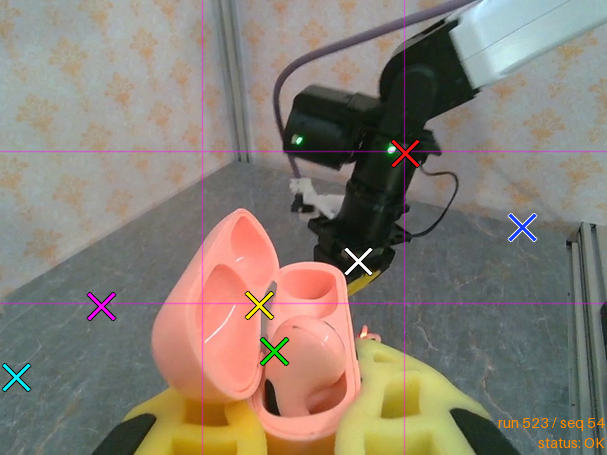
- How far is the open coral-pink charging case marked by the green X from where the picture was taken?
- about 7.0 cm
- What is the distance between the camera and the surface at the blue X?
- about 63.9 cm
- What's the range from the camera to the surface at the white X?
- about 35.8 cm
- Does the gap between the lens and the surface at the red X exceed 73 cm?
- no
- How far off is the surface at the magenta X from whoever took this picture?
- about 51.3 cm
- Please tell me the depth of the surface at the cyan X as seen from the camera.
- about 42.4 cm
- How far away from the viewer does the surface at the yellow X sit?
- about 8.5 cm
